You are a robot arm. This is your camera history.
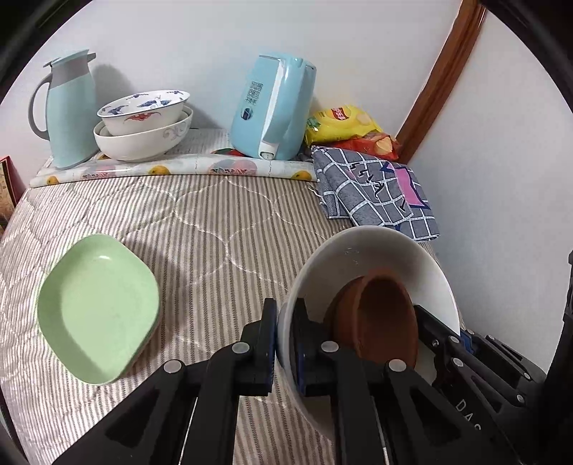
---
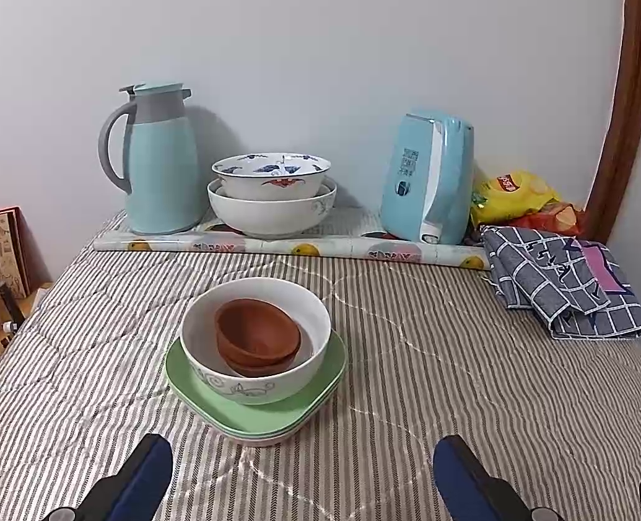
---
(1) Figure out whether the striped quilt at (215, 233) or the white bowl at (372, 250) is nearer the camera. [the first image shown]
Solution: The white bowl, by the look of it.
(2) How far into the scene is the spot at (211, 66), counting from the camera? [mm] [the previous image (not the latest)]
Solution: Depth: 319 mm.
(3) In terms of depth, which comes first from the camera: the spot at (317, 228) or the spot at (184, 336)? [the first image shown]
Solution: The spot at (184, 336) is nearer the lens.
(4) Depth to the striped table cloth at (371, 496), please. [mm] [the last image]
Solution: Roughly 245 mm from the viewpoint.
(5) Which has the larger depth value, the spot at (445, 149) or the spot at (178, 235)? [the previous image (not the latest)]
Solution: The farther one is the spot at (445, 149).
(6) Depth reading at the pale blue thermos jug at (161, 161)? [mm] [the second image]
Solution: Roughly 521 mm from the viewpoint.
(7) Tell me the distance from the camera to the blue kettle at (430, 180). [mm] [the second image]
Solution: Somewhere near 522 mm.
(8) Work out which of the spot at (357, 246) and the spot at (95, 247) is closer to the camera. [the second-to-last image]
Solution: The spot at (357, 246).
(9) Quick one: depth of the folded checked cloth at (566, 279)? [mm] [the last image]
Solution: Roughly 480 mm.
